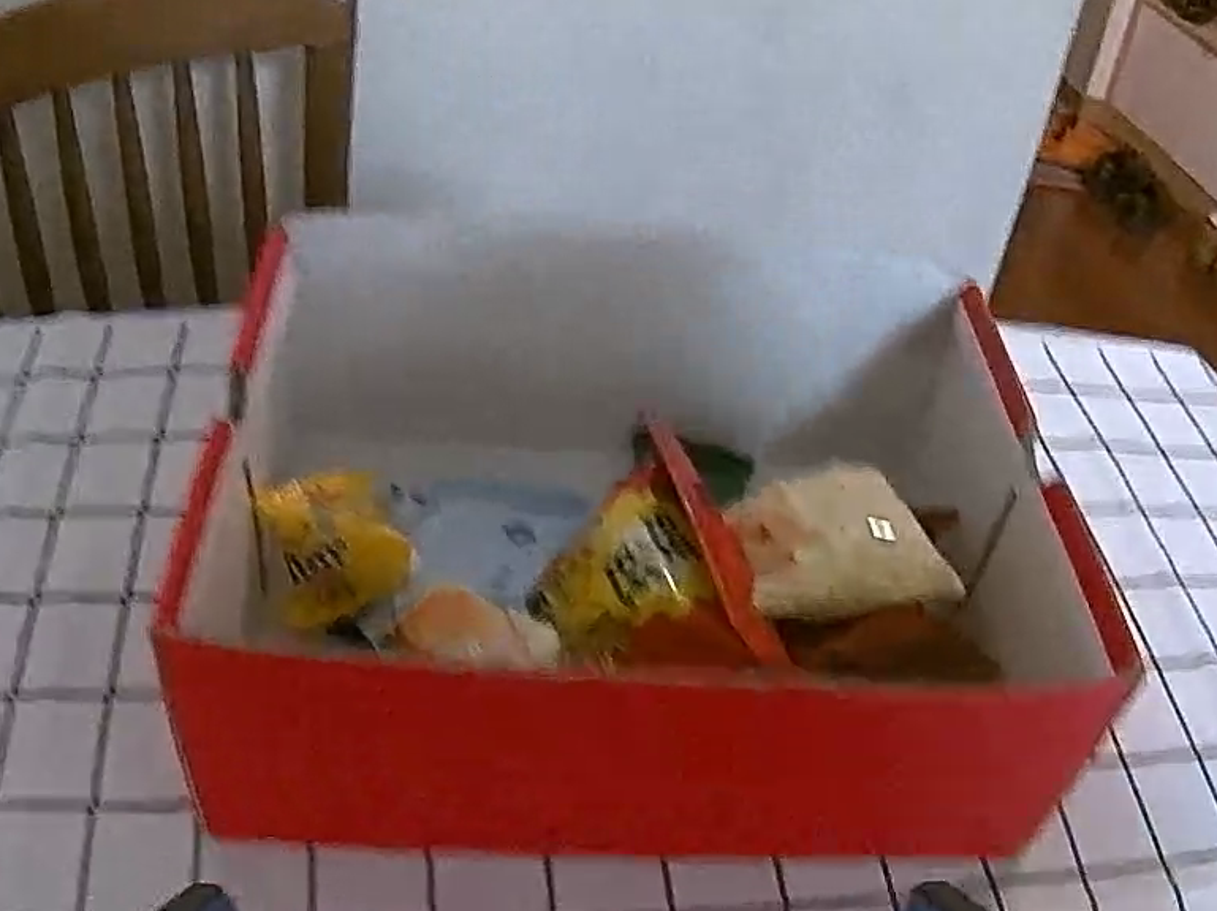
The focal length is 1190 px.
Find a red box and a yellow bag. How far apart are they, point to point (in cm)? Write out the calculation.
Red box: at (633, 759), depth ≈ 32.3 cm
Yellow bag: at (333, 546), depth ≈ 39.5 cm
Difference in the image plane ≈ 11.6 cm
Depth difference = 39.5 - 32.3 = 7.2 cm
Straight-line distance = √(difference in the image plane² + depth difference²) = √(11.6² + 7.2²) = 13.7 cm
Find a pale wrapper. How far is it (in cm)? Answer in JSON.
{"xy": [847, 554], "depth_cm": 36.9}
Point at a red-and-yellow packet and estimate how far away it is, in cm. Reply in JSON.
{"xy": [657, 562], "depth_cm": 36.9}
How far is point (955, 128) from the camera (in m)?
1.219
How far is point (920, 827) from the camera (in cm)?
36.6
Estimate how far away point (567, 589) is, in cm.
39.2
